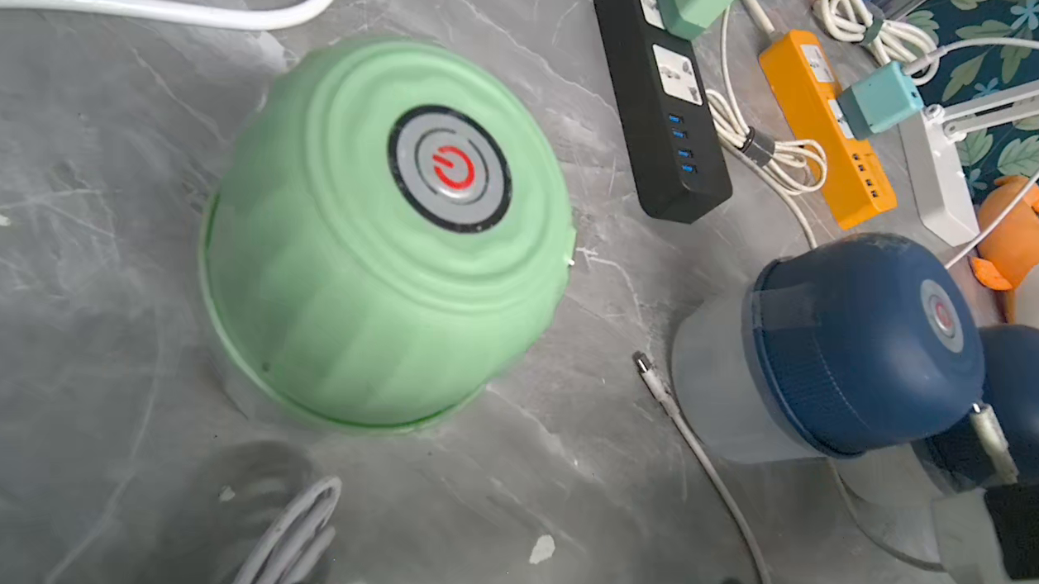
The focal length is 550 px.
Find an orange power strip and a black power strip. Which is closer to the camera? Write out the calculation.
Orange power strip: at (797, 69), depth ≈ 45.8 cm
Black power strip: at (670, 135), depth ≈ 31.8 cm
Compare the depths: 31.8 < 45.8
Closer to the camera: black power strip
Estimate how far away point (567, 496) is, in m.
0.238
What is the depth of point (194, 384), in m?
0.180
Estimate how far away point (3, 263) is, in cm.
16.4
